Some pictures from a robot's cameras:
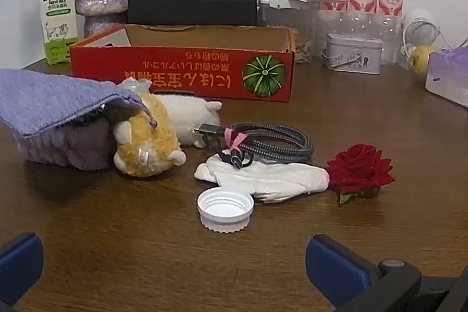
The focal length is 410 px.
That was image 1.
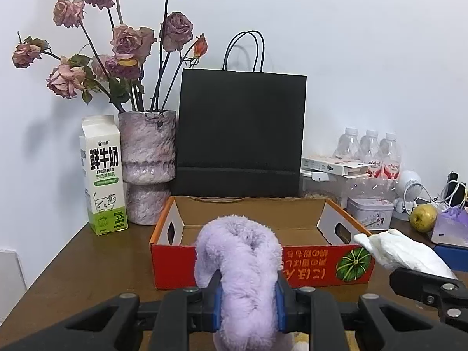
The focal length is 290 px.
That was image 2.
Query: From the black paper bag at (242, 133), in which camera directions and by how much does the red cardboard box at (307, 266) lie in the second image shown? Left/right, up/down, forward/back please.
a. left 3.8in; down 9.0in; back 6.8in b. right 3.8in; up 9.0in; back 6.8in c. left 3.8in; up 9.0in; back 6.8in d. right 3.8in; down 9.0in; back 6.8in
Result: d
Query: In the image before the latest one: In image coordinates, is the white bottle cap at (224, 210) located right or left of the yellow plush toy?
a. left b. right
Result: b
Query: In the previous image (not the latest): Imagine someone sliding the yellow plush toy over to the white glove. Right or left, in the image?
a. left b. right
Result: b
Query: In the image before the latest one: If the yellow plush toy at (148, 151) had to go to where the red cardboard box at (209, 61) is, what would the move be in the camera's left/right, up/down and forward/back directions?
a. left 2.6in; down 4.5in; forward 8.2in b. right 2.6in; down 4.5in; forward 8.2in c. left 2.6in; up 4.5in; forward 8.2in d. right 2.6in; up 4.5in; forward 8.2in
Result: d
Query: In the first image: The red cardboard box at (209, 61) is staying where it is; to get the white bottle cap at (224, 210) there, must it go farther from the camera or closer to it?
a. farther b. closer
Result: a
